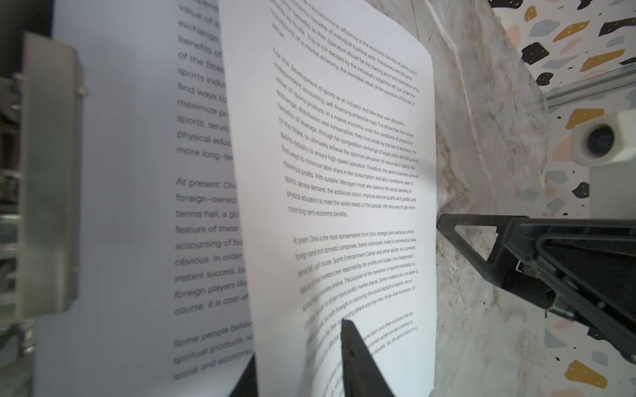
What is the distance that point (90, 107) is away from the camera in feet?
0.26

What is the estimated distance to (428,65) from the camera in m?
0.21

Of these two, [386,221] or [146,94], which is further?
[386,221]

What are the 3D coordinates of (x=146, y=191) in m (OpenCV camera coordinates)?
(-0.066, -0.006, 0.088)

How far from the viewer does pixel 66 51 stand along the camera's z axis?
7.2 cm

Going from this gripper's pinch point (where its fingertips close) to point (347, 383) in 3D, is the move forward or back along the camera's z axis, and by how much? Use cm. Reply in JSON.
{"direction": "back", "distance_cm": 2.0}

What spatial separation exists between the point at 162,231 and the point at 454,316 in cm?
27.3

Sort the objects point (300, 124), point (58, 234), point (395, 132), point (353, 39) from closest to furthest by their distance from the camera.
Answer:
point (58, 234)
point (300, 124)
point (353, 39)
point (395, 132)

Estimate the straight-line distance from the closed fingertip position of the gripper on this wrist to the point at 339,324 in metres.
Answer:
0.05

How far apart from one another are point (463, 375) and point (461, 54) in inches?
13.32

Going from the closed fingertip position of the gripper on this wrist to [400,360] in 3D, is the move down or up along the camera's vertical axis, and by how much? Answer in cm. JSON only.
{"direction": "down", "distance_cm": 6.1}

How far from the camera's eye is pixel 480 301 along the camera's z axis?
27.1 centimetres

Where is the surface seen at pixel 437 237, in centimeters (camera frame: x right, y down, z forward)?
(12.1, 2.6, 21.7)

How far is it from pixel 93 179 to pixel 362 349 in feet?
0.36

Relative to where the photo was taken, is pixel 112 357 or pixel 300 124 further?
pixel 300 124

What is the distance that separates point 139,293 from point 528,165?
1.835 ft

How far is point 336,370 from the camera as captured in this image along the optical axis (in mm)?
131

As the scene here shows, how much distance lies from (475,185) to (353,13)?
229 mm

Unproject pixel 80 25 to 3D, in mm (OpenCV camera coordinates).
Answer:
(-81, -60, 78)

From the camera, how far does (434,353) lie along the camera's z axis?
0.21 m

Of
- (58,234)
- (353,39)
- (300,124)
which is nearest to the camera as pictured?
(58,234)

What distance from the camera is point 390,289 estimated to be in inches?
6.61

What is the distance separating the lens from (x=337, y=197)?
13.8cm

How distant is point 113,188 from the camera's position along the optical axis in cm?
8.2

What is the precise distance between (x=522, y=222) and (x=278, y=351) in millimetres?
139

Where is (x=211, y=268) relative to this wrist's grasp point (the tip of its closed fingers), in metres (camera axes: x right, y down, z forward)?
(-0.045, -0.026, 0.007)

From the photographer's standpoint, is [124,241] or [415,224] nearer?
[124,241]
